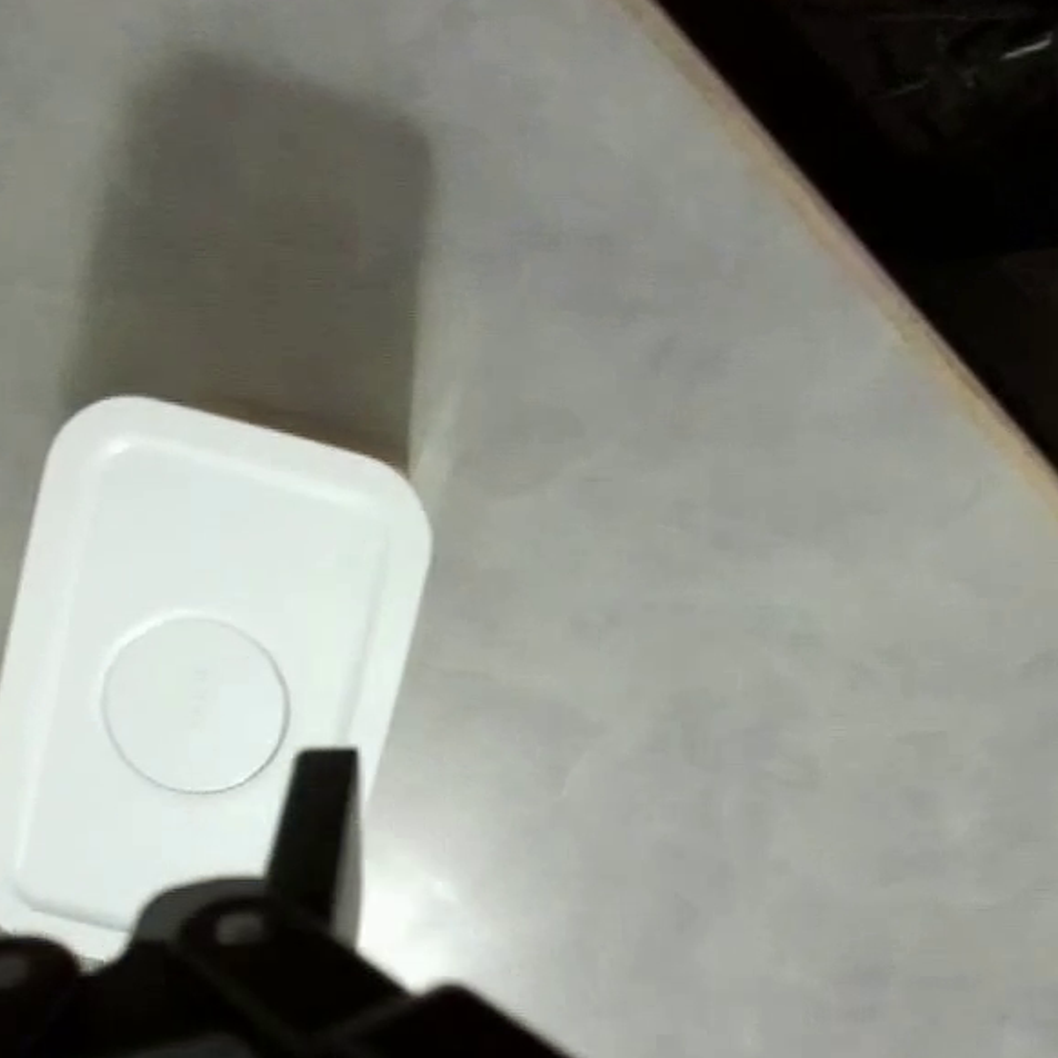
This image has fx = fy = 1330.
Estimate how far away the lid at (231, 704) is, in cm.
36.1
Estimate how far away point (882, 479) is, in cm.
52.5
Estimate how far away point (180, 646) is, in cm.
36.4
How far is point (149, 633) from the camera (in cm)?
36.3
